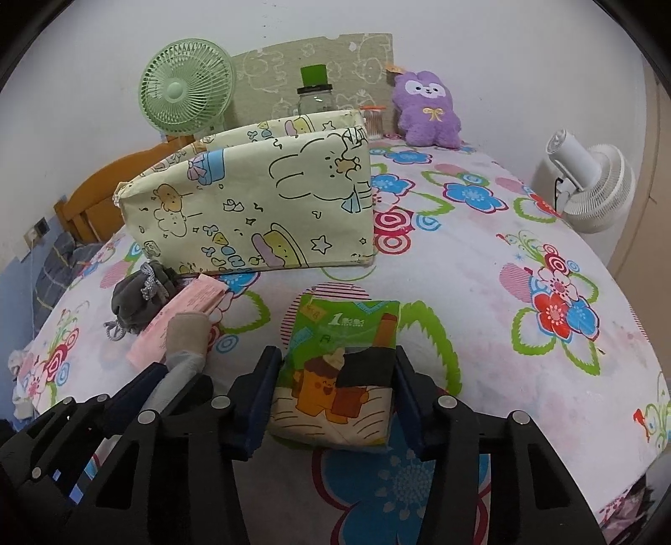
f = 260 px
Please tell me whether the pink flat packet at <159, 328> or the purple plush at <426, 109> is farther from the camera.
The purple plush is more distant.
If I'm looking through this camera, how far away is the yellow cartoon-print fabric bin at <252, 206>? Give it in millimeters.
The camera is 150 mm from the yellow cartoon-print fabric bin at <252, 206>.
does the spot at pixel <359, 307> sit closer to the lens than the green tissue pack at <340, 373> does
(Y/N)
N.
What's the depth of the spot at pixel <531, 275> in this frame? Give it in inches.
I'd say 6.2 in.
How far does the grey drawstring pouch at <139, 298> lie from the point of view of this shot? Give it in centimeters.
I'd estimate 15.0 cm.
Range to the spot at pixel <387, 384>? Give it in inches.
The depth is 3.6 in.
